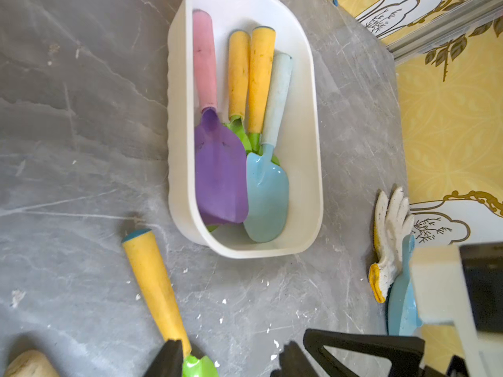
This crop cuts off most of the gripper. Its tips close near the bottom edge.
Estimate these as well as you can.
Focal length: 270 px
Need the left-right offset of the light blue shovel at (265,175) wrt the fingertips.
right: 4.6 cm
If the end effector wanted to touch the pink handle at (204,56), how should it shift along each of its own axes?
left: 1.9 cm, then up: 9.3 cm, then forward: 22.4 cm
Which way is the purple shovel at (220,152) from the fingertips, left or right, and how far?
left: 0.4 cm
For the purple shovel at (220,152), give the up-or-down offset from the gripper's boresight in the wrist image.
up: 2.1 cm
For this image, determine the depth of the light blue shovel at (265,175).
29.9 cm
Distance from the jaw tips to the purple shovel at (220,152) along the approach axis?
17.1 cm
